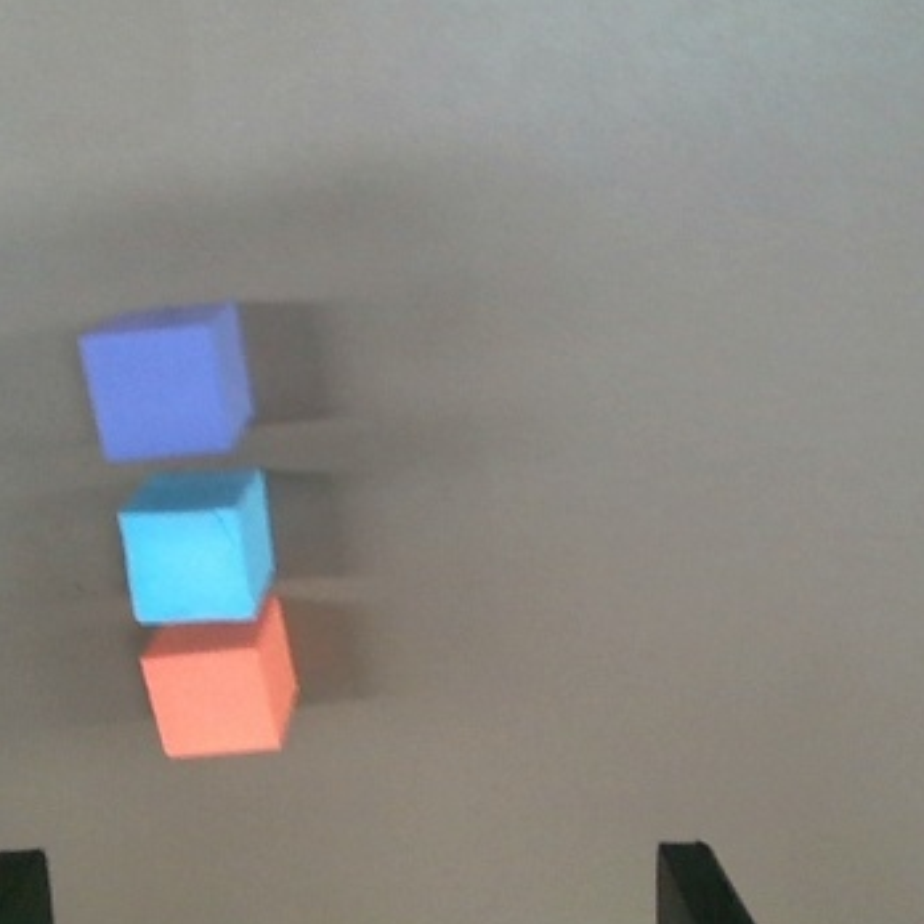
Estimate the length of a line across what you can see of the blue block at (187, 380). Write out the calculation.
Physical size ≈ 7.3 cm
Edge pixels: (92, 396), (244, 372)
Size in the image = √((244 - 92)² + (396 - 372)²) = 154 px
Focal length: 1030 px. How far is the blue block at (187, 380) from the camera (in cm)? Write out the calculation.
Depth = focal length × physical size / size in the image = 1030 × 7.3 / 154 = 48.8 cm
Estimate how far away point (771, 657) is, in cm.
58.1
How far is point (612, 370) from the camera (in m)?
0.52
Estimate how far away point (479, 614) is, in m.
0.58
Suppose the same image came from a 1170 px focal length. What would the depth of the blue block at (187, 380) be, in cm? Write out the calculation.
Depth = focal length × physical size / size in the image = 1170 × 7.3 / 154 = 55.5 cm
